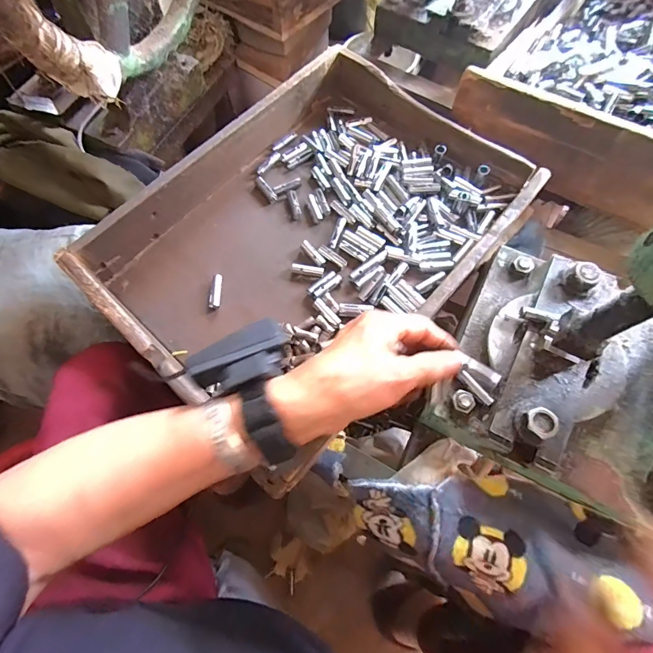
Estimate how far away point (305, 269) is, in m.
0.446
